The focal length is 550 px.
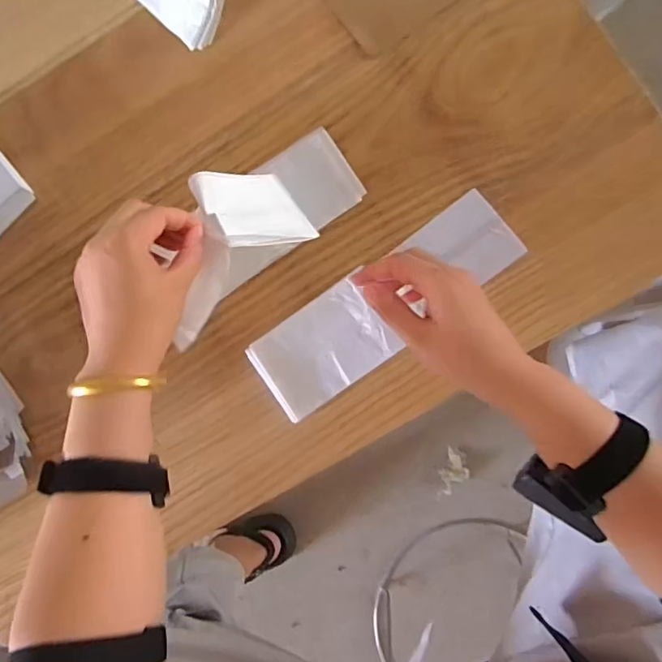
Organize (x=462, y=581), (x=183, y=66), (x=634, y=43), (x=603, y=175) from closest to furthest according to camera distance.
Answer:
(x=603, y=175) < (x=183, y=66) < (x=462, y=581) < (x=634, y=43)

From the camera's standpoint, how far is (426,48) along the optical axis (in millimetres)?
518

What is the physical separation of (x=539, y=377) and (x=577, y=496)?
79mm

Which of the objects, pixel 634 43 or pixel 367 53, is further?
pixel 634 43

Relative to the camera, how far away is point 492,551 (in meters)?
0.932

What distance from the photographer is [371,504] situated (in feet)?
3.305

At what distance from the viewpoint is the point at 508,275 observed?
48.7 cm

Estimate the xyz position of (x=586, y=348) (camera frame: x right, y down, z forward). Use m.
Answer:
(0.255, 0.017, 0.546)

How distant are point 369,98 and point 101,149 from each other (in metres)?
0.270

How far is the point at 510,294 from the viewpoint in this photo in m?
0.482

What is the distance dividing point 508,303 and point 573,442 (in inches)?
6.36

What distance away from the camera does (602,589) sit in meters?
0.434

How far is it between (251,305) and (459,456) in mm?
602

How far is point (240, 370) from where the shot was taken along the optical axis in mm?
516

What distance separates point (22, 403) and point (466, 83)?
0.528 meters

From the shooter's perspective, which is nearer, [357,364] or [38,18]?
[357,364]

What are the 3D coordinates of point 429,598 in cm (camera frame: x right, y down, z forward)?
(17.3, 46.8, 95.6)

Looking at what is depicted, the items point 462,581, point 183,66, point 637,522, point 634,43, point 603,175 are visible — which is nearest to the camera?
point 637,522

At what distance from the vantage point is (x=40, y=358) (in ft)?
1.790

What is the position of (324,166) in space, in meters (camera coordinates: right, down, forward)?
(-0.006, -0.154, 0.512)

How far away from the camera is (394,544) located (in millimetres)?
996
